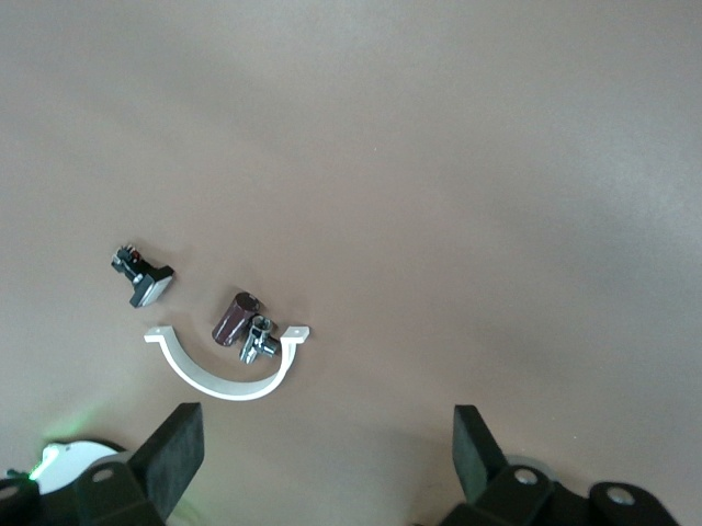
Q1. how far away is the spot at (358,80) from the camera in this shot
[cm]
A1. 37 centimeters, roughly.

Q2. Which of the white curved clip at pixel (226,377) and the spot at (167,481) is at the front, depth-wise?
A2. The closer one is the spot at (167,481).

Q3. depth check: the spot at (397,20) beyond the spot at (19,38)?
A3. nope

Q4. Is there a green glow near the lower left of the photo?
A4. Yes, there is.

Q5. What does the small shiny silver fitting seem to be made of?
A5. It seems to be made of metal.

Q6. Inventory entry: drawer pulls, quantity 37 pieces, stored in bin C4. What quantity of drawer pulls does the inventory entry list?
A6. The entry lists 37 pieces.

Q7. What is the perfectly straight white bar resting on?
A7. The white piece is curved, not straight; it's on a plain surface.

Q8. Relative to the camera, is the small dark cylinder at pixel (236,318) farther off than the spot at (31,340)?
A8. nope

